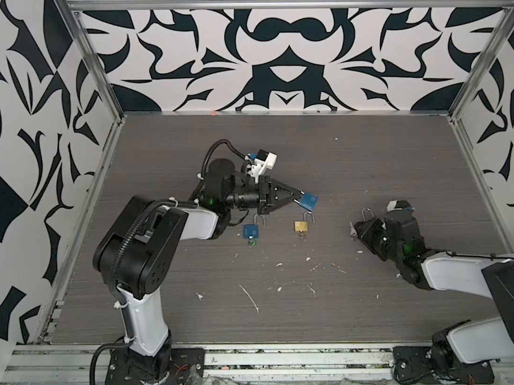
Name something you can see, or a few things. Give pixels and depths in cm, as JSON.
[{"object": "brass padlock with key", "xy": [301, 228], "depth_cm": 96.5}, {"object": "aluminium base rail", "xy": [224, 367], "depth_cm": 76.6}, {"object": "aluminium frame horizontal bar", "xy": [500, 0], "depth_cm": 96.5}]
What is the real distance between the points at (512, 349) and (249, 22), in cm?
92.4
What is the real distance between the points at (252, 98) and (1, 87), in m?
0.71
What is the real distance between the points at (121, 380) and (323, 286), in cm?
47.9
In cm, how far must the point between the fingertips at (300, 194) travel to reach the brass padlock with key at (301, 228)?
16.4
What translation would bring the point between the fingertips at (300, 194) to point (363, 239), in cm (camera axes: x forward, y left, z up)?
0.0, -15.0, -10.8
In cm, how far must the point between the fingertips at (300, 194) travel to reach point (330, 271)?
22.5
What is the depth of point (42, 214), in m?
0.89
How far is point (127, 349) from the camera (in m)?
0.64
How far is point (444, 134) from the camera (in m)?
1.23
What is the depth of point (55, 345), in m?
0.79
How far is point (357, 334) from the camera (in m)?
0.81
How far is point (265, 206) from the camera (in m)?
0.82
